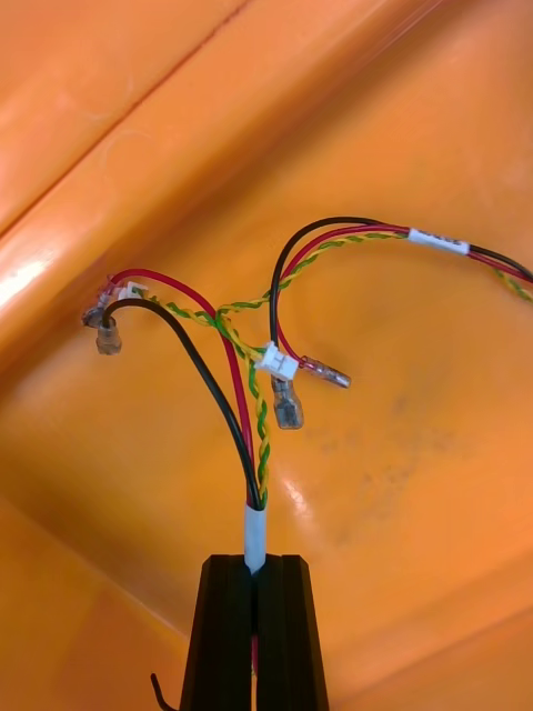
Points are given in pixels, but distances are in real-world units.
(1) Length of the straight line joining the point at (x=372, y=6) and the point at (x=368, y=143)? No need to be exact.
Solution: ~7 centimeters
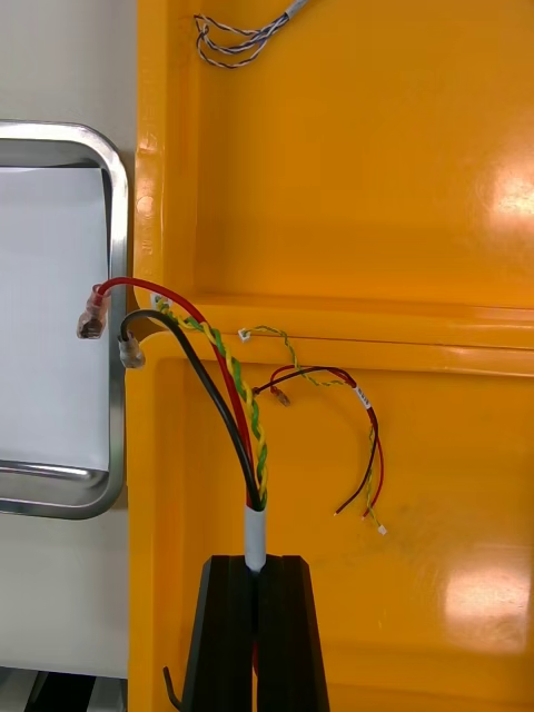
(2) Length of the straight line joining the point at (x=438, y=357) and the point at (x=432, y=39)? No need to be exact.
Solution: ~20 centimeters
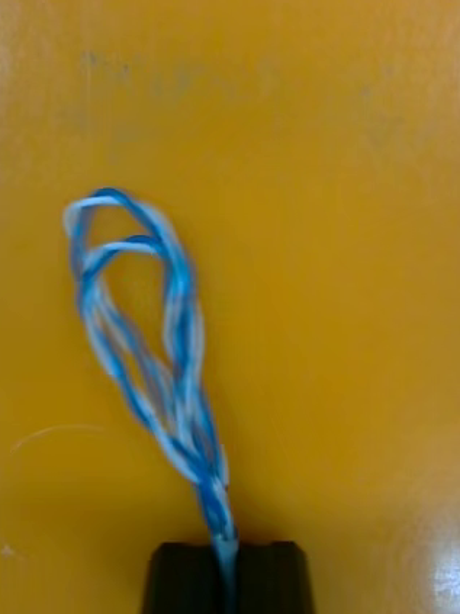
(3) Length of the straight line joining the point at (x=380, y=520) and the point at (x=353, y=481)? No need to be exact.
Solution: ~1 centimeter
